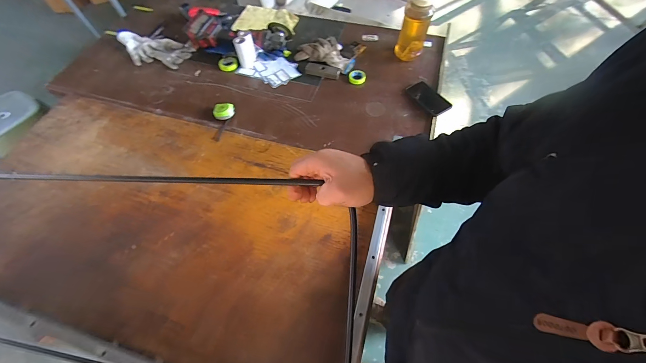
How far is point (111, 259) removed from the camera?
0.704 metres

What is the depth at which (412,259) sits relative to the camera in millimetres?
1414

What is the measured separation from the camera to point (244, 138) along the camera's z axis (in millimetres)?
884

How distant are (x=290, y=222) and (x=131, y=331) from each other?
425 millimetres

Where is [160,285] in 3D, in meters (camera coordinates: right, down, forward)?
(-0.392, 0.251, 0.672)

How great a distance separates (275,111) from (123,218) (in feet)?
1.748

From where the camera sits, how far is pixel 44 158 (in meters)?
0.874

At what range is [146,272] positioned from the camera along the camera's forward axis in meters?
0.688

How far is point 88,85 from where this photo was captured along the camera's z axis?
107.1 centimetres

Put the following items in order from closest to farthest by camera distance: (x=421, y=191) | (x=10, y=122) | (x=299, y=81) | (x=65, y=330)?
(x=421, y=191)
(x=65, y=330)
(x=299, y=81)
(x=10, y=122)

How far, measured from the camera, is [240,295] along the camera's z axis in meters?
0.653

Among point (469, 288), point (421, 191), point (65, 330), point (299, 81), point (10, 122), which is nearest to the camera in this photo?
point (469, 288)

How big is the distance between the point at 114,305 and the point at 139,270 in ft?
0.279

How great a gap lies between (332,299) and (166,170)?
1.999 feet

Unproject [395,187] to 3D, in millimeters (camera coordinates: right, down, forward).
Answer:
(97, 8, 375)

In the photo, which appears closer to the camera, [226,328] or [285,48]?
[226,328]

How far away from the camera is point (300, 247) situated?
0.703m

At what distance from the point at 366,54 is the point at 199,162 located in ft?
2.370

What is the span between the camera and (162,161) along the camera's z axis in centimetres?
85.5

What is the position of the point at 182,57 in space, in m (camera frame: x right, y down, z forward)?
(-0.559, -0.493, 1.107)

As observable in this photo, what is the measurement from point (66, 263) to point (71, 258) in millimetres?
14

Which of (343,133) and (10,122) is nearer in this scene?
(343,133)
